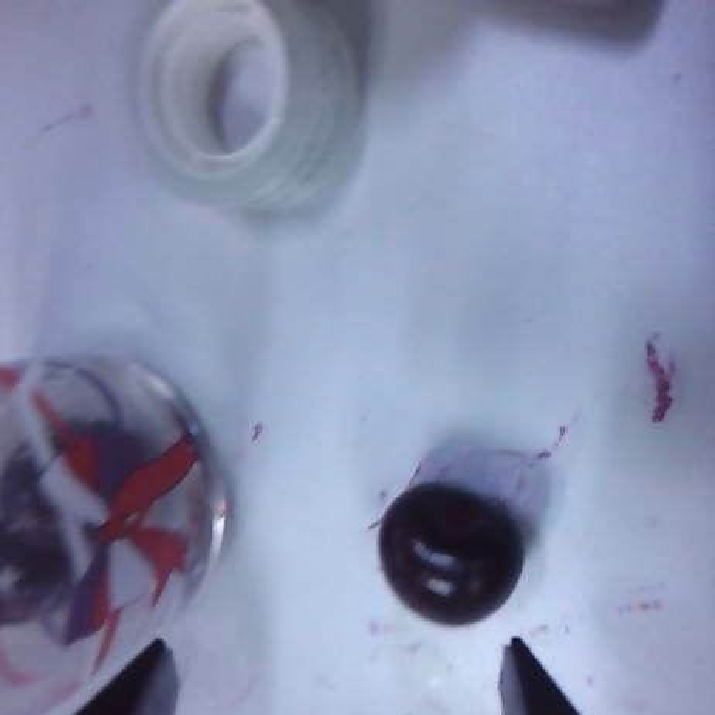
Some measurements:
Q: fingertips to the cherry, forward component along the approach axis only? Spell it out.
A: Three centimetres.
Q: Is the cherry to the gripper's left or to its right?
A: Right.
